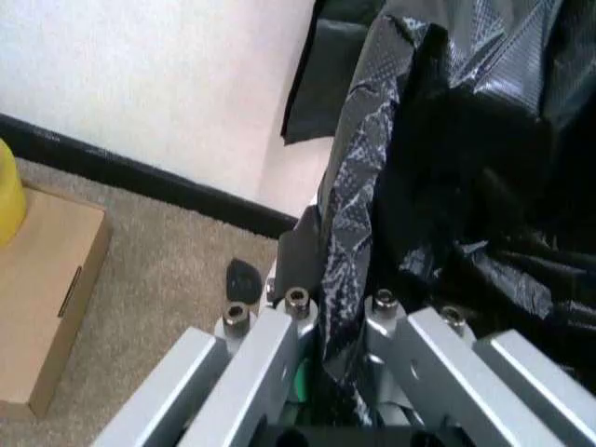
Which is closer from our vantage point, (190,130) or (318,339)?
(318,339)

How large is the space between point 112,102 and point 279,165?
23.8cm

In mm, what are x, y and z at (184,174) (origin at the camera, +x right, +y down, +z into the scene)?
(-178, -60, 480)

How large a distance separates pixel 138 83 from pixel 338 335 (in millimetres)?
396

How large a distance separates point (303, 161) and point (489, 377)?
1.367 feet

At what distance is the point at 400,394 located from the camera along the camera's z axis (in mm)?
91

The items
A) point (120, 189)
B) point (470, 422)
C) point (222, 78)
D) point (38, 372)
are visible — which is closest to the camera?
point (470, 422)

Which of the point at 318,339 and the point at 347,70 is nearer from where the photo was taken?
the point at 318,339

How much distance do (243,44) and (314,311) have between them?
32.4 centimetres

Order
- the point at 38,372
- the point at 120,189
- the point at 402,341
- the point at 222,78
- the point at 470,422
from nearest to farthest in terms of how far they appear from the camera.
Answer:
the point at 470,422 → the point at 402,341 → the point at 38,372 → the point at 222,78 → the point at 120,189

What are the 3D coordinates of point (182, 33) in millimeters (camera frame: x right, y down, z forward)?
(-131, -166, 347)

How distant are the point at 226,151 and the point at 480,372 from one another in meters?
0.429

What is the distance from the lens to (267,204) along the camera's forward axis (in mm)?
521

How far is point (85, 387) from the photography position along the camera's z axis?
345 millimetres

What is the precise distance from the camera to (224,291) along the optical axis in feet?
1.562

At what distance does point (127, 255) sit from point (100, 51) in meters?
0.208

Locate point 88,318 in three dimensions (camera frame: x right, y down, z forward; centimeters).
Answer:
(-26.6, 9.0, 38.2)

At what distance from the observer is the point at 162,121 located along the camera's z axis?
16.54 inches

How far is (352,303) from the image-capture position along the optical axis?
93 millimetres

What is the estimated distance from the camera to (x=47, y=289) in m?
0.329

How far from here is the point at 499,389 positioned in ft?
0.204

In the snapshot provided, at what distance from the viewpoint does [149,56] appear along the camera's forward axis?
1.185ft

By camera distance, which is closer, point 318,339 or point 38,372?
point 318,339
